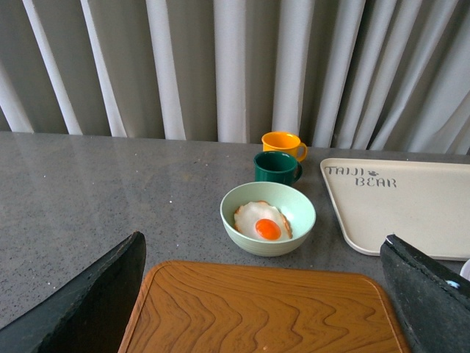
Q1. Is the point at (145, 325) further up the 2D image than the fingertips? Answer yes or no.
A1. no

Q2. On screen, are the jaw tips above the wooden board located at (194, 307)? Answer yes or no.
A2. yes

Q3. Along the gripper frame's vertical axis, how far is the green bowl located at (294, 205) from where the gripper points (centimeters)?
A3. down 17.9 cm

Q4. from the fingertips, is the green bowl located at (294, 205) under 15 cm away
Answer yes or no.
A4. no

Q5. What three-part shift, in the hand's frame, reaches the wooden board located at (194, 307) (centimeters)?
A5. left 5.2 cm; down 21.2 cm; forward 13.2 cm

